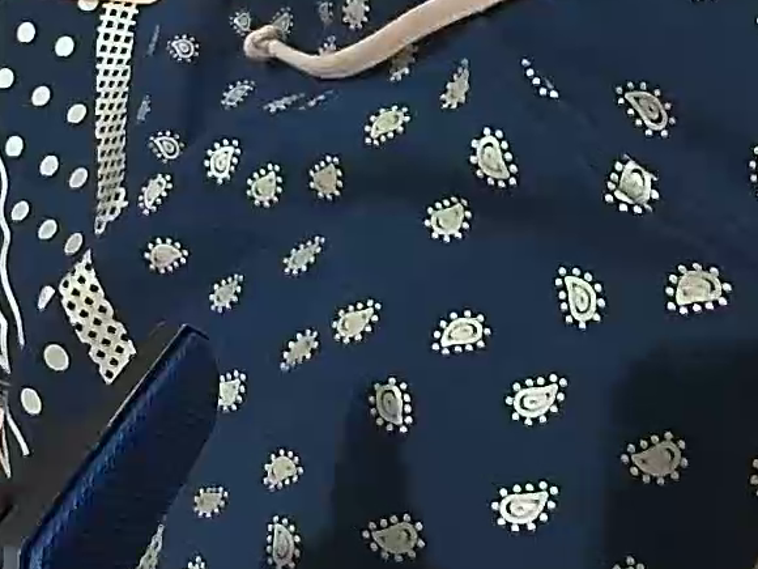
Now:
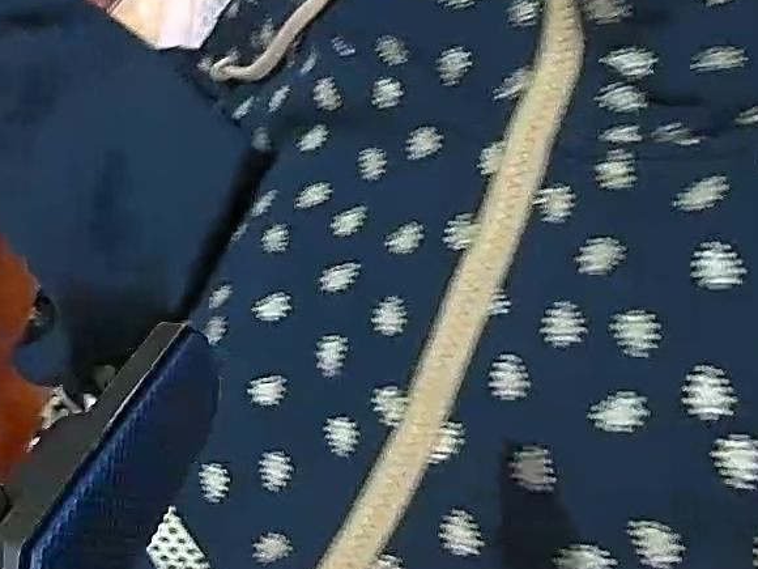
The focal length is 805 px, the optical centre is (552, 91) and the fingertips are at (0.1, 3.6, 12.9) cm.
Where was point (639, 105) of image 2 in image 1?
out of view
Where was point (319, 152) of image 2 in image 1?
[468, 257]
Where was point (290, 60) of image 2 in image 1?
[412, 65]
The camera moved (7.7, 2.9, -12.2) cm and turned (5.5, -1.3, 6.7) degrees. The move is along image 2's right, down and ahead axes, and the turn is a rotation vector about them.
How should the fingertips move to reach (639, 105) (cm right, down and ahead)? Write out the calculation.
Match in image 1: out of view, so can't triangulate
Depth ≈ 22.6 cm
Right of the camera = (x − centre x) × depth / focal length = (639 − 552) × 22.6 / 805 = 2.4 cm
Down from the camera = (y − centre y) × depth / focal length = (105 − 91) × 22.6 / 805 = 0.4 cm
Offset = (right, down, depth) − fingertips = (2.4, 0.4, 22.6) − (0.1, 3.6, 12.9) = (2.3, -3.2, 9.7) cm
Between the fingers? no
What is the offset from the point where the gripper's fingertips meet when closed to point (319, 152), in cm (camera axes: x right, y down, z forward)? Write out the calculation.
Match in image 1: (468, 257)
Lens distortion: small
With the camera's turn undone = (468, 257) rotated by (-5.5, 1.3, -6.7) degrees = (509, 347)
Disparity in y = 347 − 152 = 195 px
Pixels from centre = 347 − 91 = 256 px
Depth = (focal length × move down − pixels from centre × move ahead) / disparity = (805 × 2.9 − 256 × (-12.2)) / 195 = (2334.5 − (-3123.2)) / 195 = 5457.7 / 195 = 28.0 cm
Right of the camera ≈ -8.3 cm
Down from the camera ≈ 2.2 cm
Offset = (right, down, depth) − fingertips = (-8.3, 2.2, 28.0) − (0.1, 3.6, 12.9) = (-8.4, -1.4, 15.1) cm
Between the fingers? no
